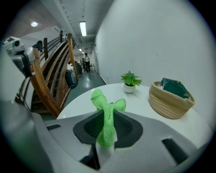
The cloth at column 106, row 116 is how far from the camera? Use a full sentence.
From the lens, the cloth at column 106, row 116 is about 9.9 cm away.

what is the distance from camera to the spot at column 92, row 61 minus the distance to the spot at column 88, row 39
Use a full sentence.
The spot at column 92, row 61 is farther from the camera than the spot at column 88, row 39 by 180.7 cm.

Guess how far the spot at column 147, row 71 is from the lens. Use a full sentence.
The camera sees the spot at column 147, row 71 at a depth of 36.8 cm.

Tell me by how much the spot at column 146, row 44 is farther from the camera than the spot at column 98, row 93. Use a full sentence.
Along the optical axis, the spot at column 146, row 44 lies beyond the spot at column 98, row 93 by 15.1 cm.

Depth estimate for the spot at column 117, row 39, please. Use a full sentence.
From the lens, the spot at column 117, row 39 is about 62.2 cm away.

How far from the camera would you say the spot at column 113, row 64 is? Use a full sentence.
The scene depth at the spot at column 113, row 64 is 95.2 cm.

